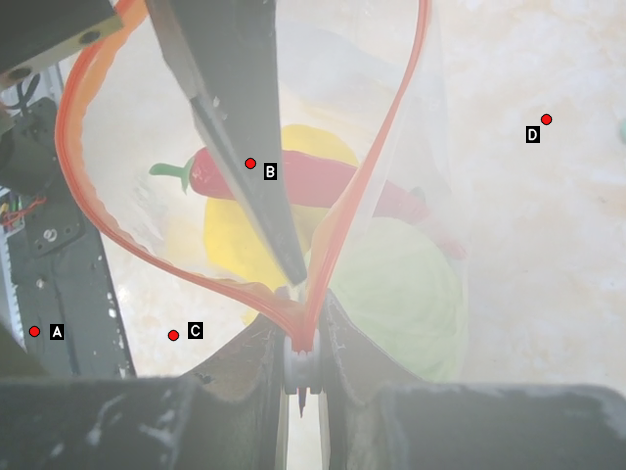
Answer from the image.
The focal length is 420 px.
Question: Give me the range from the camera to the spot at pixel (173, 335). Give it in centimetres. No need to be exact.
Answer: 41cm

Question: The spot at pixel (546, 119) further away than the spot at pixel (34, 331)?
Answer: No

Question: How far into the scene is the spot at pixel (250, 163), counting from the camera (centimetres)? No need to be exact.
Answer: 9cm

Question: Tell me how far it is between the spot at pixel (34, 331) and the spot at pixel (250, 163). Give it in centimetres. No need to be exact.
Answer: 47cm

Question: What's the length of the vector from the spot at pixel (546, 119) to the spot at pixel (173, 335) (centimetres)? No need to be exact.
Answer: 39cm

